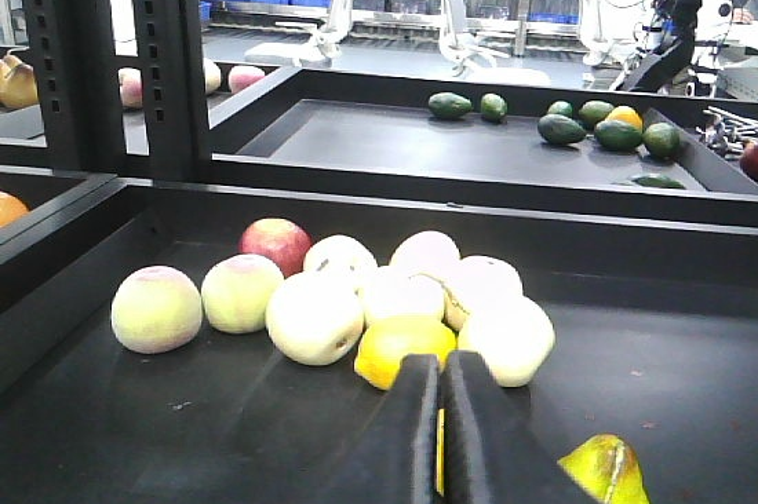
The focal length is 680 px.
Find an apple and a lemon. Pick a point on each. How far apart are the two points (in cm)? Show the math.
Apple: at (157, 303), depth ≈ 60.2 cm
Lemon: at (390, 338), depth ≈ 57.4 cm
Offset across the image ≈ 20.7 cm
Depth offset = 60.2 - 57.4 = 2.8 cm
Distance = sqrt(offset across the image^2 + depth offset^2) = sqrt(20.7^2 + 2.8^2) = 20.9 cm
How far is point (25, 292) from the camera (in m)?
0.647
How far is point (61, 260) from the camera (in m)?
0.702
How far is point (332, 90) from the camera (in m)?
1.604
